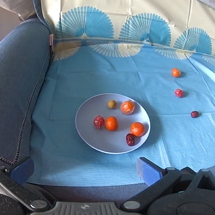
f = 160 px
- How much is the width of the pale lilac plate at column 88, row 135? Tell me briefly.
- Around 19.9 cm, I'd say.
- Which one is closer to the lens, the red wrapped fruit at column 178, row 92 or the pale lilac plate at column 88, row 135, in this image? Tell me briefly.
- Should be the pale lilac plate.
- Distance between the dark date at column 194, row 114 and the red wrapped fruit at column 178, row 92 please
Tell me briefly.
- Around 9.5 cm.
